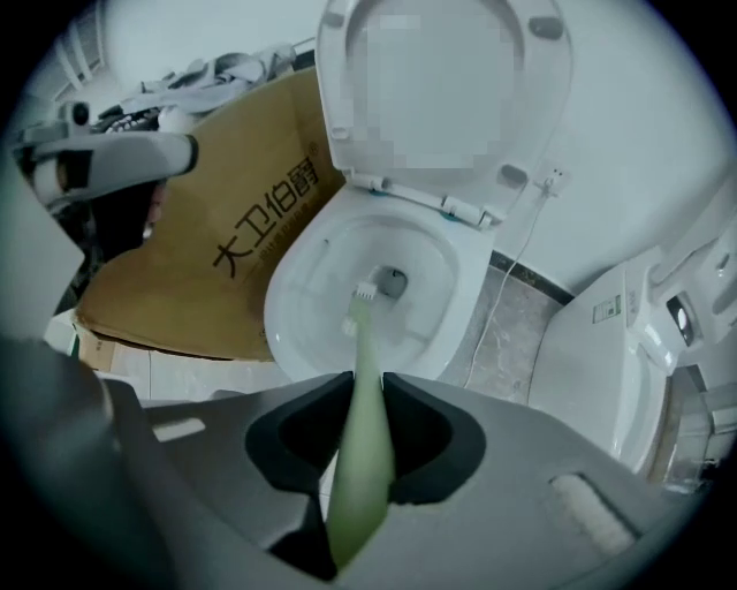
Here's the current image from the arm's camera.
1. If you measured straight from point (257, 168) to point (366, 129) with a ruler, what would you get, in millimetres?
about 226 mm
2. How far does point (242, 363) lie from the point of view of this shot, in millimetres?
about 649 mm
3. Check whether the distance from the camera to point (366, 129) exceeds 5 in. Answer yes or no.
yes
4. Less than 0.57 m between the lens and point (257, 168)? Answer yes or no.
yes
